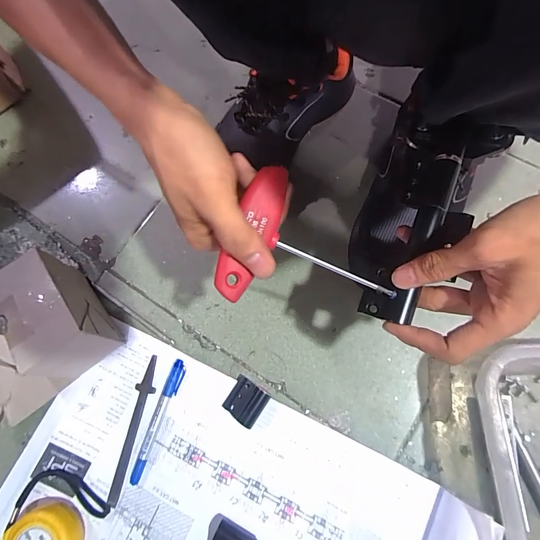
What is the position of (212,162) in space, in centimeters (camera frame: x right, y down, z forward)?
(-3.4, -6.3, 20.4)

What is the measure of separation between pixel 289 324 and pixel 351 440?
0.447 feet

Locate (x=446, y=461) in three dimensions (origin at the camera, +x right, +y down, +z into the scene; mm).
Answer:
(177, 192, 348)

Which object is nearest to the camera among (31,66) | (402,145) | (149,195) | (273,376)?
(402,145)

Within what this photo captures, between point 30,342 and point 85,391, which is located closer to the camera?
point 30,342

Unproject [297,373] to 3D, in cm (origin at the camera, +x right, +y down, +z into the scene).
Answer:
(3.1, 11.5, 38.7)

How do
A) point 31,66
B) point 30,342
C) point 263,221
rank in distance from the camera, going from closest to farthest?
1. point 263,221
2. point 30,342
3. point 31,66

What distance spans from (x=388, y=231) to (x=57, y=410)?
40.0 cm

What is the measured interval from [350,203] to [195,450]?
33.6 centimetres

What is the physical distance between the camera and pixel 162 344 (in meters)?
0.40

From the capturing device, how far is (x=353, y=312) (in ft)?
1.31

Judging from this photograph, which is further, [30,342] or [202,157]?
[30,342]

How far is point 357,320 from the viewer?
0.40 meters

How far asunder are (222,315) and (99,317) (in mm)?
134

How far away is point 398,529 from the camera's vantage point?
1.064 ft

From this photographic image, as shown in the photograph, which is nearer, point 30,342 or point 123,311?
point 30,342

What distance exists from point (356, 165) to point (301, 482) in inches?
14.75

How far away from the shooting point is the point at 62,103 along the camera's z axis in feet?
1.70

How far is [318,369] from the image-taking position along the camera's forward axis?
15.20 inches

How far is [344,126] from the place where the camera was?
1.543ft

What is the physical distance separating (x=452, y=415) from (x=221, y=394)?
24.4 centimetres

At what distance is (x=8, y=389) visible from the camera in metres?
0.38

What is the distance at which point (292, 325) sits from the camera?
0.40m
